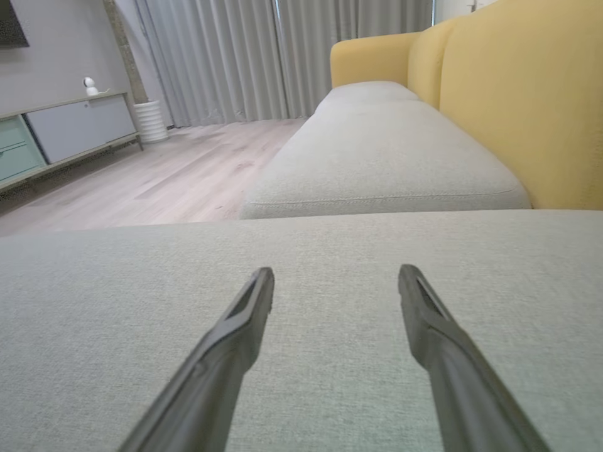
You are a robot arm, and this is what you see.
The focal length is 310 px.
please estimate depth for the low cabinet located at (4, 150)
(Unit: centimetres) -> 187.5
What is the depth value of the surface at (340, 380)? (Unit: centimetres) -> 17.9
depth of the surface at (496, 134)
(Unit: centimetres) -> 71.4
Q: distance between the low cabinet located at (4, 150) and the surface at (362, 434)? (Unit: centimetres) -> 248.7
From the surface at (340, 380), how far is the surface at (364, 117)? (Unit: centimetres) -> 99.1
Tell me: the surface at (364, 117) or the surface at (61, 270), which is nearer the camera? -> surface at (61, 270)
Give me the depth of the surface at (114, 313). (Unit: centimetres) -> 26.9
